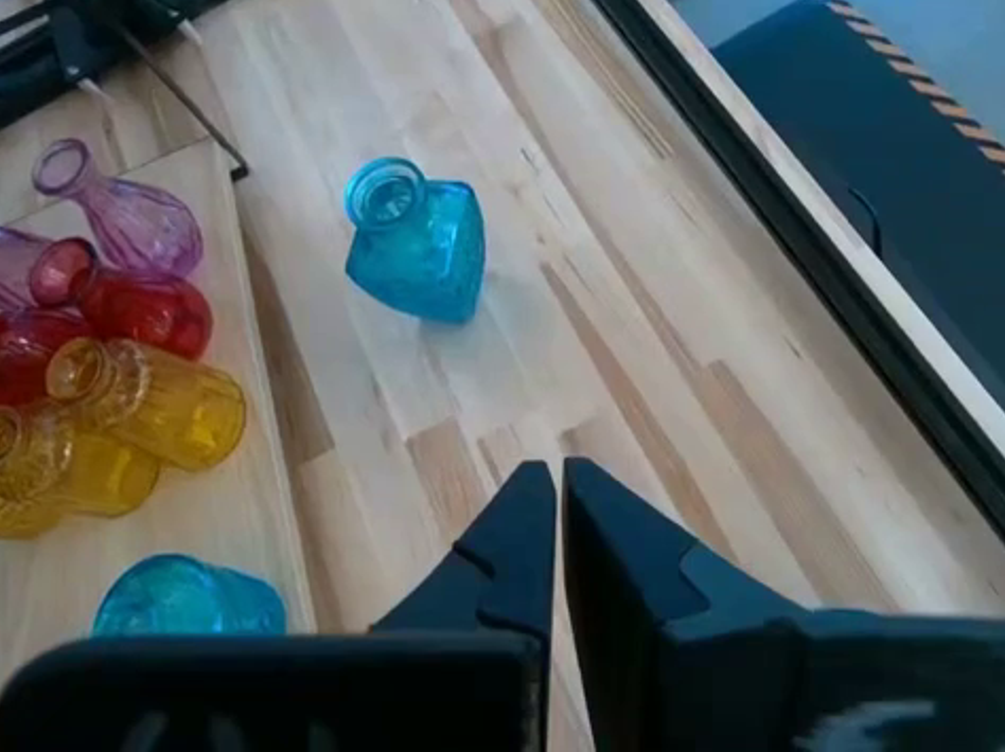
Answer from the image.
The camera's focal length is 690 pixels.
What is the distance between the camera and the pink vase seen at (x=143, y=223)? [cm] Round it. Number only. Answer: 44
Tell me how wide the yellow vase seen at (x=151, y=399) is. [cm] Round it. Number only. Answer: 5
Sanity check: how long is the yellow vase seen at (x=151, y=399) really? [cm] Round it. Number only. Answer: 11
i need the depth for the square cyan vase seen at (x=416, y=255)
[cm] Round it. Number only. Answer: 39
camera to the yellow vase seen at (x=151, y=399) distance pls
[cm] Round it. Number only. Answer: 36
